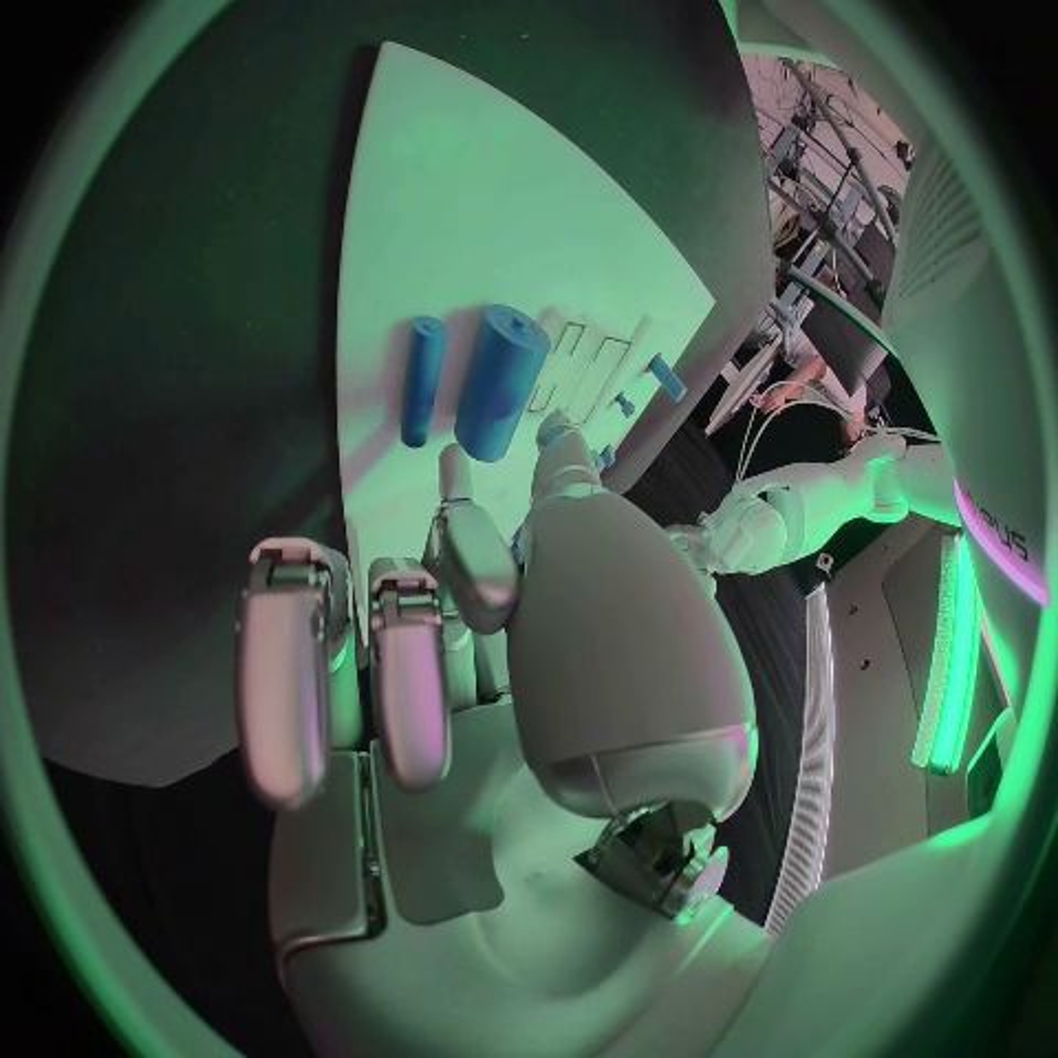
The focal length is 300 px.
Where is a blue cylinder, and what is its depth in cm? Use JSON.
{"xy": [508, 351], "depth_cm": 11.6}
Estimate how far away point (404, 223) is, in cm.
7.5
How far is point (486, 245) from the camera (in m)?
0.10
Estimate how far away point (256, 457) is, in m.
0.09
